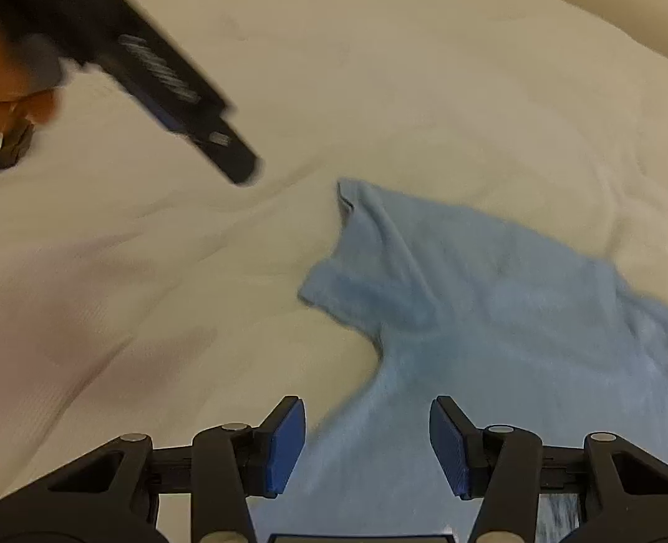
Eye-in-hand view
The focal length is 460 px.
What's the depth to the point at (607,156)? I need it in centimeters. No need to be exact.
About 51 centimeters
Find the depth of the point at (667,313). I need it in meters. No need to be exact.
About 0.37 meters
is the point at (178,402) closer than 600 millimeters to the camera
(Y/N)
Y
